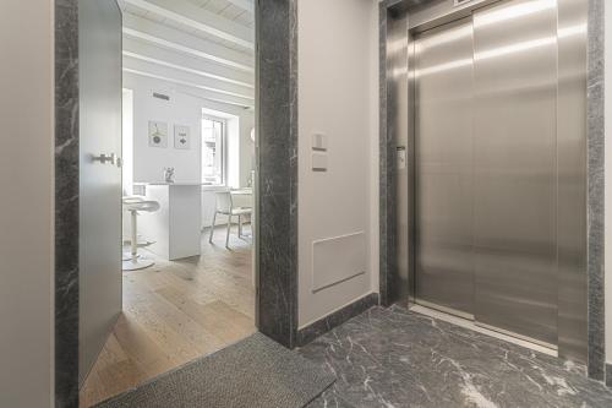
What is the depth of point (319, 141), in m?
1.878
